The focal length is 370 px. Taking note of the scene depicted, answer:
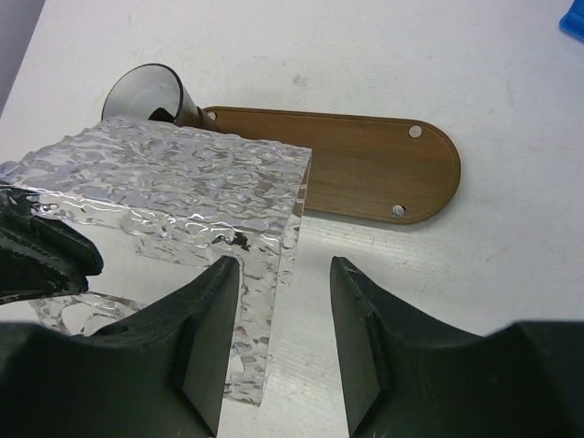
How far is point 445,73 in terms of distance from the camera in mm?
370

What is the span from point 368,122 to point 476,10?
16.8 centimetres

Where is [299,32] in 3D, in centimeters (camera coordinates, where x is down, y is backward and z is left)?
(-22.2, -43.3, -0.9)

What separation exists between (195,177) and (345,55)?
12.96 inches

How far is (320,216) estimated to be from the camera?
38.0 cm

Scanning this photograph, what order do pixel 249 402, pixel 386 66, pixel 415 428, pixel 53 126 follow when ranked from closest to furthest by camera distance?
pixel 415 428 → pixel 249 402 → pixel 386 66 → pixel 53 126

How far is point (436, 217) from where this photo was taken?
34.5 cm

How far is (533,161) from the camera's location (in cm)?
33.0

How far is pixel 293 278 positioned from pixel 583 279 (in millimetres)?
251

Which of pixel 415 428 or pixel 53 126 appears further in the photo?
pixel 53 126

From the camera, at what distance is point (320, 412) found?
1.125ft

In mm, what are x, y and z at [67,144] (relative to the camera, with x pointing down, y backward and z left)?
(-31, -149, 92)

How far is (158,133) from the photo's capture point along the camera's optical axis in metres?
0.172

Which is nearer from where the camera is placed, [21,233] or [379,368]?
[379,368]

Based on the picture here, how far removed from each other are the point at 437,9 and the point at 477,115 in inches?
5.07

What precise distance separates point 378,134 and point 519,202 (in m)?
0.139

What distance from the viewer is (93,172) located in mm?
135

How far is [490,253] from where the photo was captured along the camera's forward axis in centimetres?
32.6

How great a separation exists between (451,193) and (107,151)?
0.900ft

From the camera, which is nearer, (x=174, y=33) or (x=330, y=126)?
(x=330, y=126)

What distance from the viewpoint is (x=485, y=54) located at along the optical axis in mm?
362

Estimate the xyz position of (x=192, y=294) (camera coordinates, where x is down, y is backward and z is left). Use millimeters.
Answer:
(20, -99, 27)

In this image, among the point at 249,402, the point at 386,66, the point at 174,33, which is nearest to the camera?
the point at 249,402
